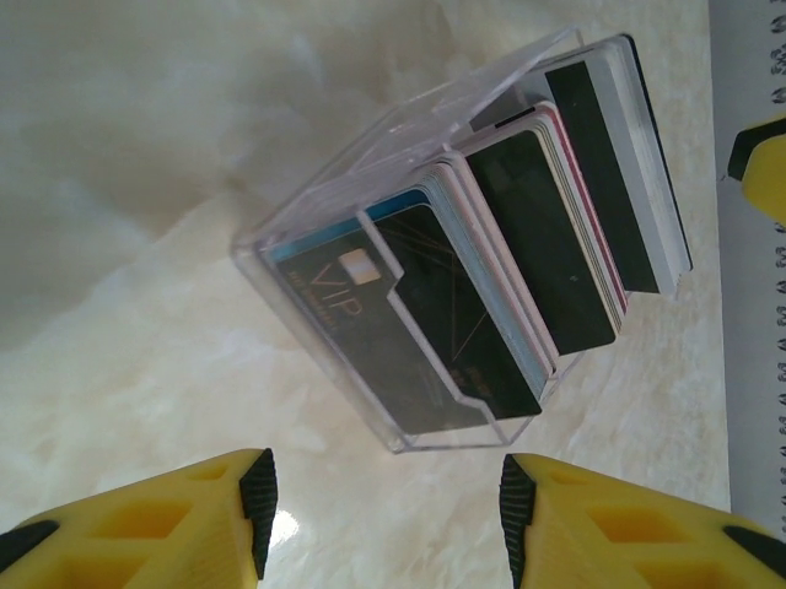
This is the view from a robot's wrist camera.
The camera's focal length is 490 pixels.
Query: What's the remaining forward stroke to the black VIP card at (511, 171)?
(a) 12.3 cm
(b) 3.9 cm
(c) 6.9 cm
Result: (c) 6.9 cm
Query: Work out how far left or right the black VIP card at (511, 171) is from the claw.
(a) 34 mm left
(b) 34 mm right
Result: (b) 34 mm right
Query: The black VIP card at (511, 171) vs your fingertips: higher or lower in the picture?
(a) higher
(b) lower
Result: (a) higher
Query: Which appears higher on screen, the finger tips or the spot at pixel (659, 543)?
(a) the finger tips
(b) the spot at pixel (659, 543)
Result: (a) the finger tips
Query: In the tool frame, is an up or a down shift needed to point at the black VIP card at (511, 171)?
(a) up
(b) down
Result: (a) up
